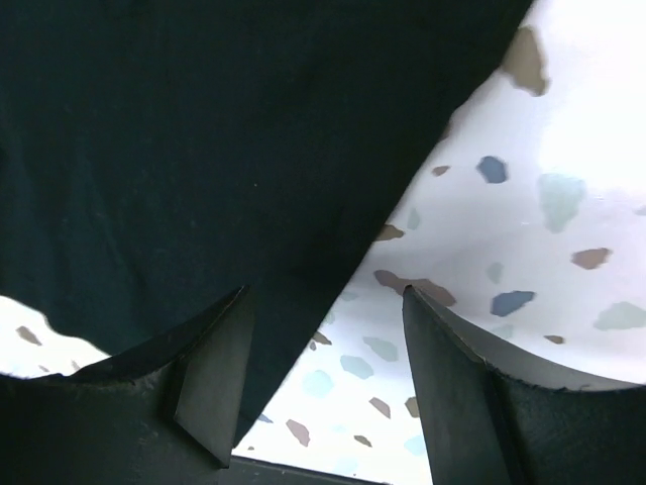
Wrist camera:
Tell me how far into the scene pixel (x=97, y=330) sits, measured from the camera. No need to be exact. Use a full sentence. Pixel (x=97, y=330) has a depth from the camera of 0.23 meters.
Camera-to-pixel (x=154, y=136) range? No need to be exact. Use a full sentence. The scene depth at pixel (x=154, y=136) is 0.15 meters.
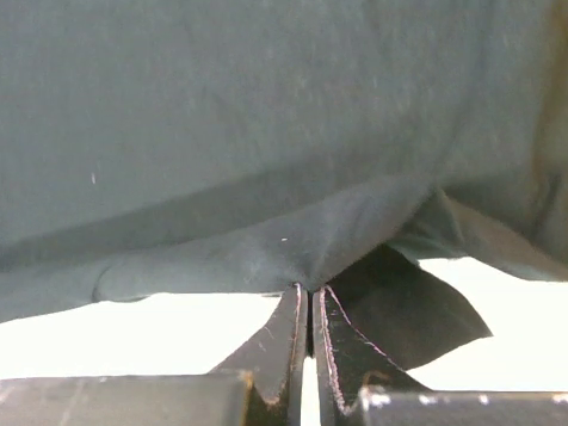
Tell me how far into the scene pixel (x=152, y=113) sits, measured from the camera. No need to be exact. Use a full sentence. Pixel (x=152, y=113) has a depth from the camera of 0.34 meters.
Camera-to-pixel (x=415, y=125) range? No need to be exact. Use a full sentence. The scene depth at pixel (x=415, y=125) is 0.26 meters.
